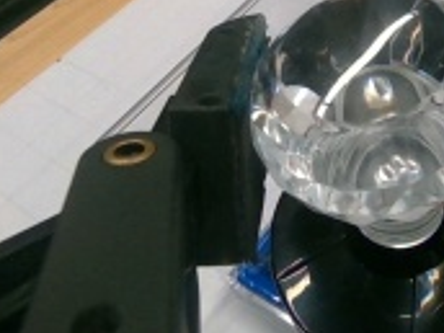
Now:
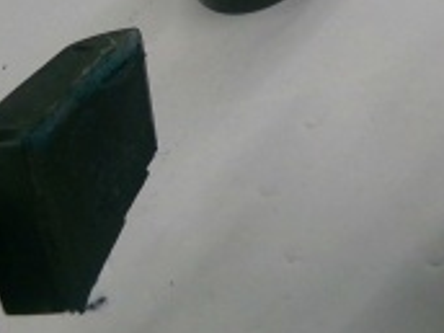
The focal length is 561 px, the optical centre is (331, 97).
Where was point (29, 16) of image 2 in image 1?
out of view
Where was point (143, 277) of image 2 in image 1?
out of view
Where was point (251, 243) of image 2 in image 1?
out of view
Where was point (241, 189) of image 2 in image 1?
out of view
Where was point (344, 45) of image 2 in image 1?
out of view
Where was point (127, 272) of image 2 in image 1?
out of view
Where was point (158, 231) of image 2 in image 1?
out of view
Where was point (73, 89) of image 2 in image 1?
on the gripper
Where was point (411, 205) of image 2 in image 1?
out of view
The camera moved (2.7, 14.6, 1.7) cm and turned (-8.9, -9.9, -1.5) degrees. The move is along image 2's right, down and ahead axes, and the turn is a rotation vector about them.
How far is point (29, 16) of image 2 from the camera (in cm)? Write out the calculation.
In image 1: out of view, so can't triangulate
Depth ~ 23.6 cm
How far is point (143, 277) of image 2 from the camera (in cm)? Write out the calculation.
In image 1: out of view, so can't triangulate
Depth ~ 15.0 cm
